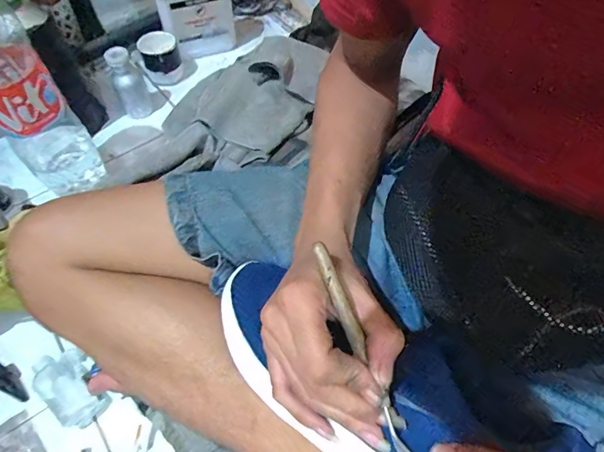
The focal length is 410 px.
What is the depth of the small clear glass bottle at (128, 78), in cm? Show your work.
Edge pixels: (111, 47), (146, 117)
True size ~ 12.2 cm
Size in the image = sqrt((146 - 111)**2 + (117 - 47)**2) = 78 px
Distance from the camera = focal length * true size / size in the image = 410 * 12.2 / 78 = 64.1 cm
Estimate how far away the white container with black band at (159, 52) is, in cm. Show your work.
Edge pixels: (137, 49), (179, 49)
True size ~ 7.2 cm
Size in the image = 179 - 137 = 42 px
Distance from the camera = focal length * true size / size in the image = 410 * 7.2 / 42 = 70.3 cm
